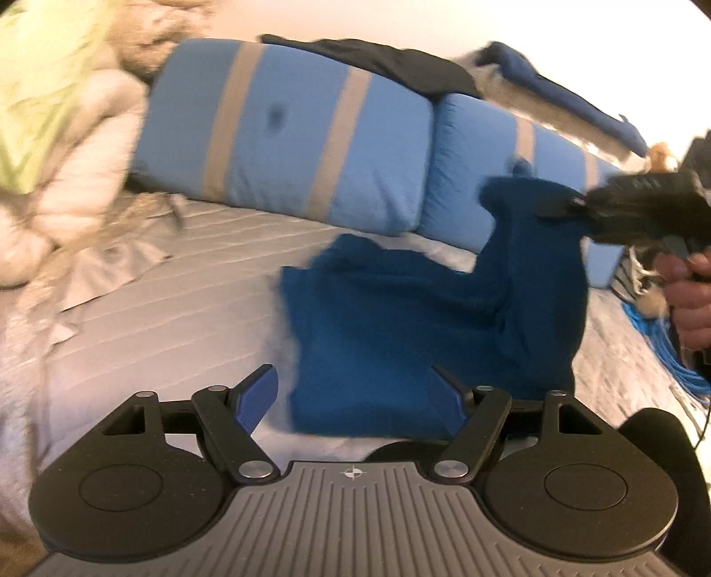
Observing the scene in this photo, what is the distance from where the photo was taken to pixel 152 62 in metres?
0.440

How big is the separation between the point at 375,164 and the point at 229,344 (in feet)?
1.372

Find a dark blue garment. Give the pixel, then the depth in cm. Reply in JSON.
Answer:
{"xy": [400, 319], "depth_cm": 37.8}

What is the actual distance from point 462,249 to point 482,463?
64.7cm

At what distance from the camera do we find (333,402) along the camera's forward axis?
0.271m

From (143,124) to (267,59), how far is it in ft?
0.834

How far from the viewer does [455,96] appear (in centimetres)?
56.6

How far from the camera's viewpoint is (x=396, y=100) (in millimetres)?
555

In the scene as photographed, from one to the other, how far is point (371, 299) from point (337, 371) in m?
0.124

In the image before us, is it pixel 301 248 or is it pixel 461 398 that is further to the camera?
pixel 301 248

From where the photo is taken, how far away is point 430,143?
601 millimetres

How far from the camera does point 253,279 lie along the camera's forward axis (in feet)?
1.409

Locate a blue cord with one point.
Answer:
(656, 345)

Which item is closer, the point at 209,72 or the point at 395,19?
the point at 209,72

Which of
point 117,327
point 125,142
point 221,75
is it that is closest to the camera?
point 117,327

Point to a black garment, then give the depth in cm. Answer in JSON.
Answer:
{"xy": [391, 61], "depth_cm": 55.7}

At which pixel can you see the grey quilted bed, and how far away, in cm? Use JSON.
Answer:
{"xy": [155, 319], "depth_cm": 31.9}

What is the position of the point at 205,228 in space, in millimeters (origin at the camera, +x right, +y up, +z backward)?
(-247, 115, -514)

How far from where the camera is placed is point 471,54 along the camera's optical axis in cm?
71.7

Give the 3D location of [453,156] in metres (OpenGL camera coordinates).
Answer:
(0.198, 0.275, -0.587)

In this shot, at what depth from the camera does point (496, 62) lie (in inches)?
23.92
